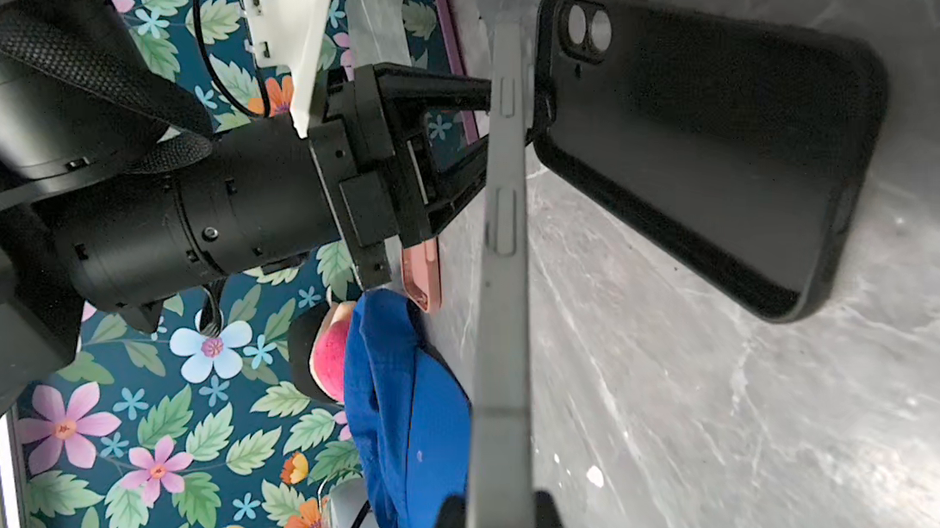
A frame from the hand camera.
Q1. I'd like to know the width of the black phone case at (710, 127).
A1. 7.2 cm

